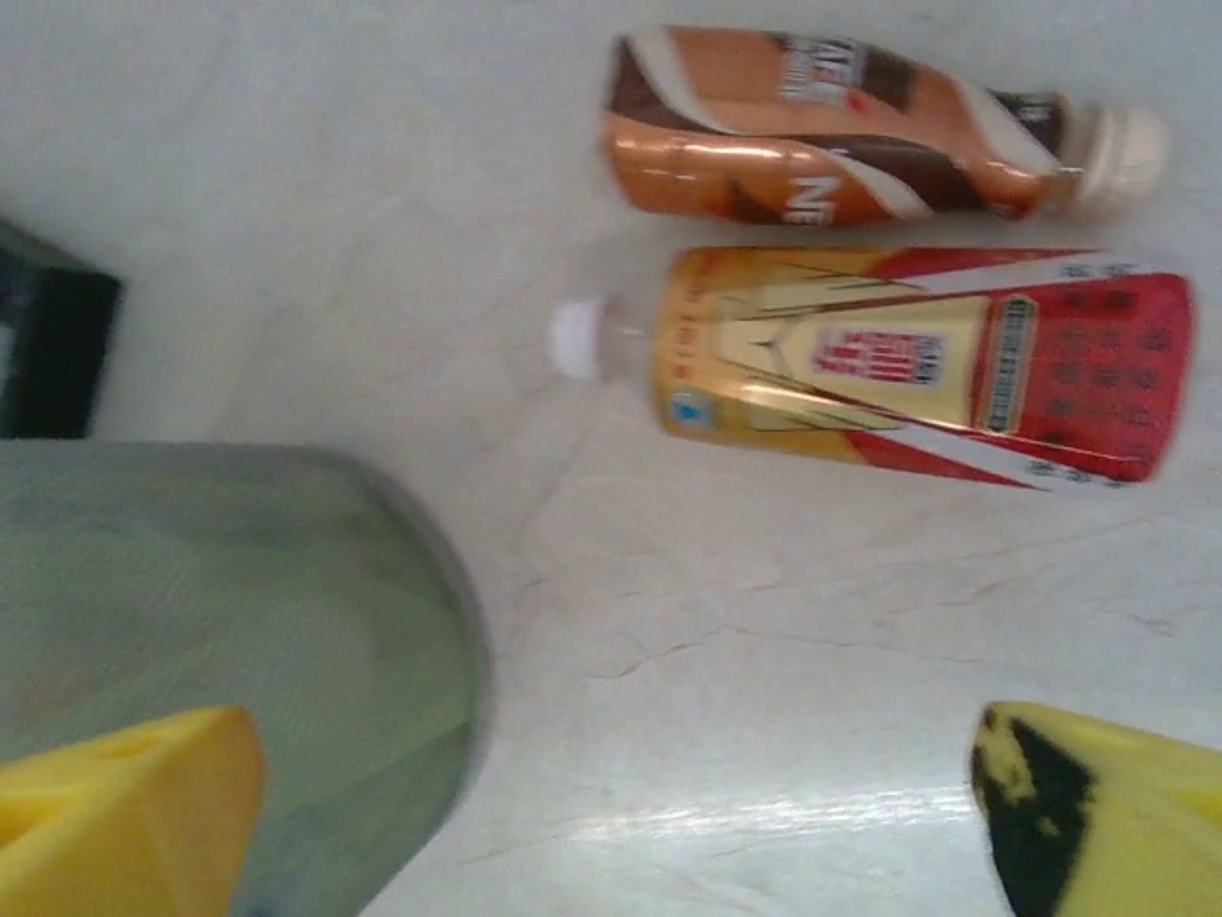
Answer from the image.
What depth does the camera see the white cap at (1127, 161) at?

21.2 cm.

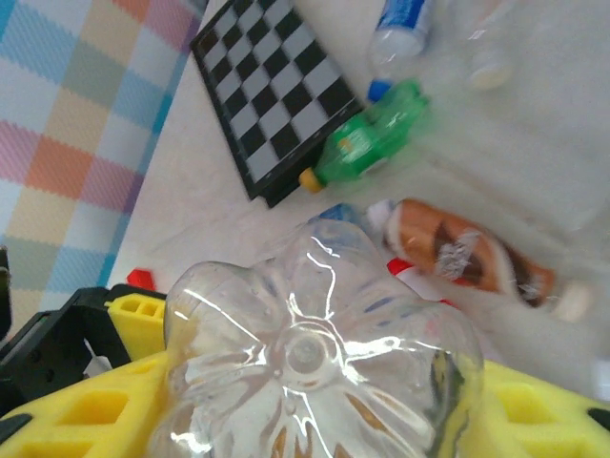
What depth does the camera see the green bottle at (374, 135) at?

38.5 cm.

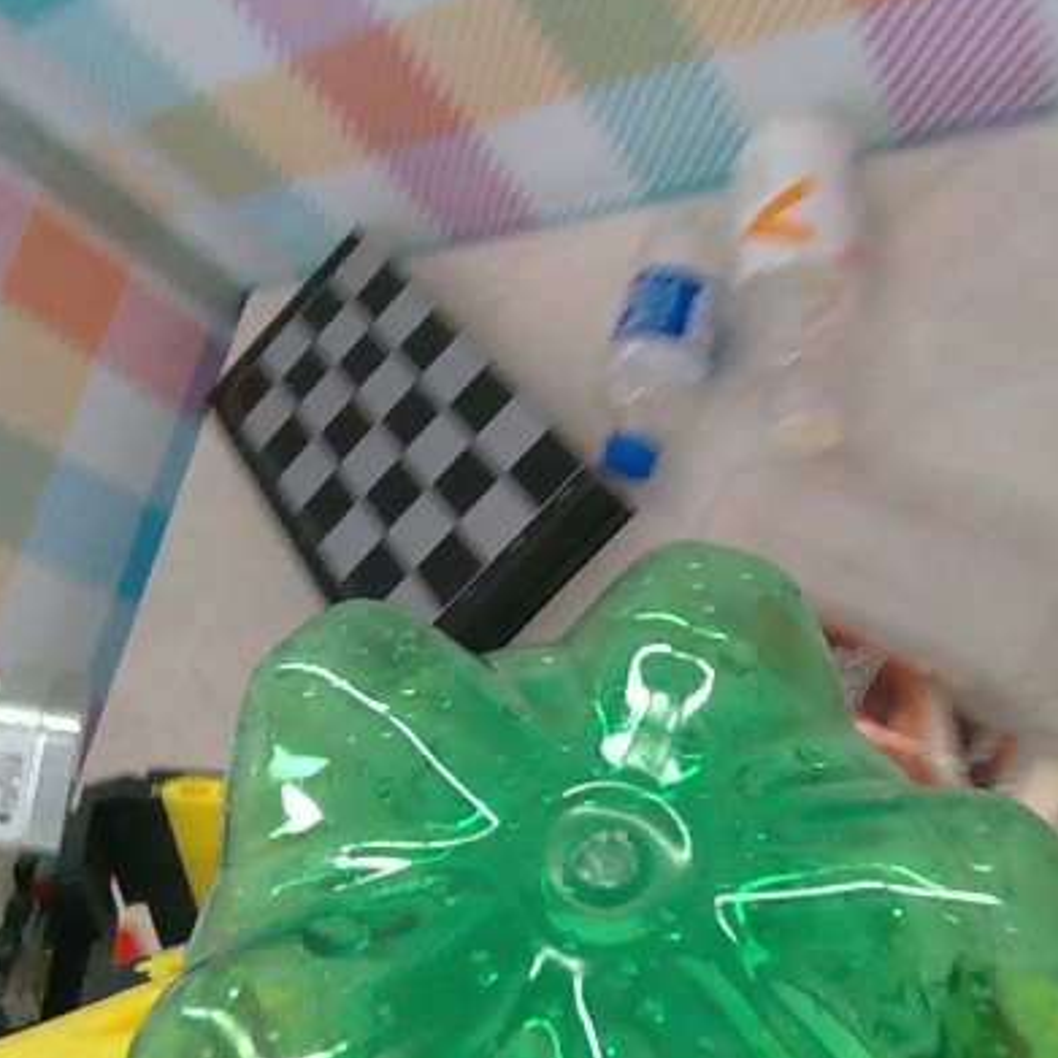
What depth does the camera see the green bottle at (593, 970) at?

7.1 cm.

